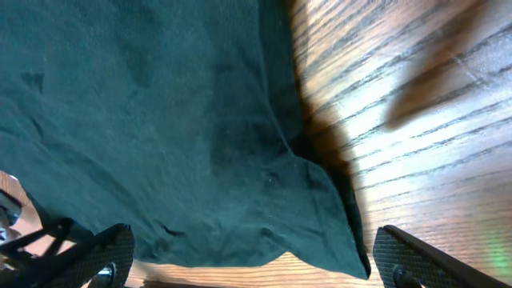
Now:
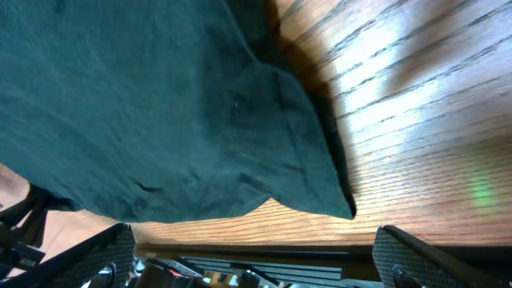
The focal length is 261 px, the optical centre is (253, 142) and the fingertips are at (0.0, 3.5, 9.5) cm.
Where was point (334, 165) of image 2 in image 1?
[352, 235]
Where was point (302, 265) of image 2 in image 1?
out of view
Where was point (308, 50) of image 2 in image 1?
[335, 136]
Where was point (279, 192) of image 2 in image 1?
[299, 249]
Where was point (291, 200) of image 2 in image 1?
[310, 257]
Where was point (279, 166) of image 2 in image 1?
[301, 229]
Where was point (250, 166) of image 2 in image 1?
[274, 224]
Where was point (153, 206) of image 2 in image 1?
[174, 249]
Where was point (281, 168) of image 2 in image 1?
[303, 231]
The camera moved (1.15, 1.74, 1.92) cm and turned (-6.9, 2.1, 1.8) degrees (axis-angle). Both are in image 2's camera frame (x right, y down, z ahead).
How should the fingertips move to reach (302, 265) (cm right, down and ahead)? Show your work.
Same point in image 1: out of view, so can't triangulate
Depth ≈ 24.6 cm
Right of the camera = (x − centre x) × depth / focal length = (302 − 253) × 24.6 / 261 = 4.6 cm
Down from the camera = (y − centre y) × depth / focal length = (265 − 142) × 24.6 / 261 = 11.6 cm
Offset = (right, down, depth) − fingertips = (4.6, 11.6, 24.6) − (0.0, 3.5, 9.5) = (4.6, 8.1, 15.1) cm
Between the fingers? no
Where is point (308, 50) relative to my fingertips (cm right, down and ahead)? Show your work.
Same point in image 1: (335, 136)
Lens distortion: small
Corrected for the turn = (335, 136) rotated by (6.9, -2.1, -1.8) degrees = (325, 102)
Disparity in y = 102 − 50 = 52 px
Pixels from centre = 102 − 142 = -40 px
Depth = (focal length × move down − pixels from centre × move ahead) / disparity = (261 × 1.74 − (-40) × 1.92) / 52 = (454.14 − (-76.8)) / 52 = 530.94 / 52 = 10.2 cm
Right of the camera = (x − centre x) × depth / focal length = (308 − 253) × 10.2 / 261 = 2.1 cm
Down from the camera = (y − centre y) × depth / focal length = (50 − 142) × 10.2 / 261 = -3.6 cm
Offset = (right, down, depth) − fingertips = (2.1, -3.6, 10.2) − (0.0, 3.5, 9.5) = (2.1, -7.1, 0.7) cm
Between the fingers? no
